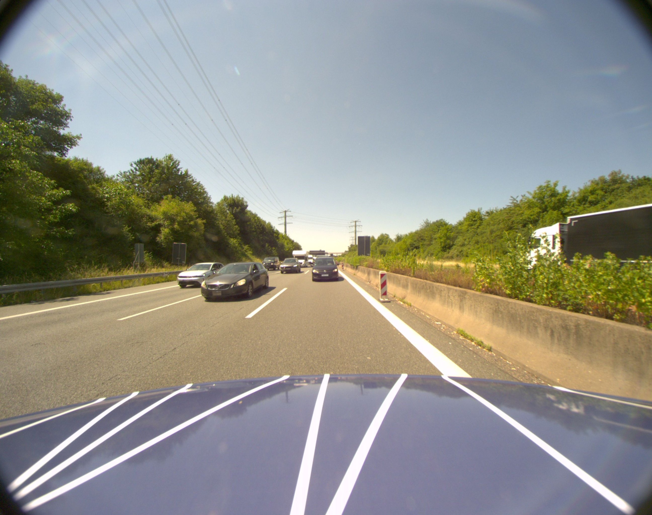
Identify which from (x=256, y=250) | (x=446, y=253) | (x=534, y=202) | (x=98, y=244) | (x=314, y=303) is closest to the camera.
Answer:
(x=314, y=303)

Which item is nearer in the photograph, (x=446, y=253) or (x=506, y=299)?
(x=506, y=299)

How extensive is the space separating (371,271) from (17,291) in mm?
16104

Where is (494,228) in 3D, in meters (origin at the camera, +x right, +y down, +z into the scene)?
(26.99, -5.15, 37.01)

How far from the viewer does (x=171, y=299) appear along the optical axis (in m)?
10.3

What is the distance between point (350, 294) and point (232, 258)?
36.2 meters

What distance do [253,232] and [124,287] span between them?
5282cm

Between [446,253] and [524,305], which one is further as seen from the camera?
[446,253]

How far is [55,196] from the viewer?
45.6 ft

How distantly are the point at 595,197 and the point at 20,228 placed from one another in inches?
2195

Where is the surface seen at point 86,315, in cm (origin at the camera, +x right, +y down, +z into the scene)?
(-781, 180, 744)

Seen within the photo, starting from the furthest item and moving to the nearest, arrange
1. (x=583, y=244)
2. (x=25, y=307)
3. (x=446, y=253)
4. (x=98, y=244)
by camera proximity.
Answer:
(x=446, y=253) > (x=98, y=244) > (x=583, y=244) > (x=25, y=307)

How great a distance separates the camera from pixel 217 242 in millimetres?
41714

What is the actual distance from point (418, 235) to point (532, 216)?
3410 cm

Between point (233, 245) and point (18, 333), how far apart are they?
1493 inches

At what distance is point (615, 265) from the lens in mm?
11344

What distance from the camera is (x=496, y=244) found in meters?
33.9

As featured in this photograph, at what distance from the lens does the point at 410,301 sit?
7002mm

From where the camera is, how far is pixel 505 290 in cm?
347

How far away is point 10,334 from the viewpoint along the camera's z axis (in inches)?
221

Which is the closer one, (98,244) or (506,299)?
(506,299)

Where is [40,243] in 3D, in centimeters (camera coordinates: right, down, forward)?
(-1665, -97, 1328)

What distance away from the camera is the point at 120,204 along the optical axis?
22.3 meters
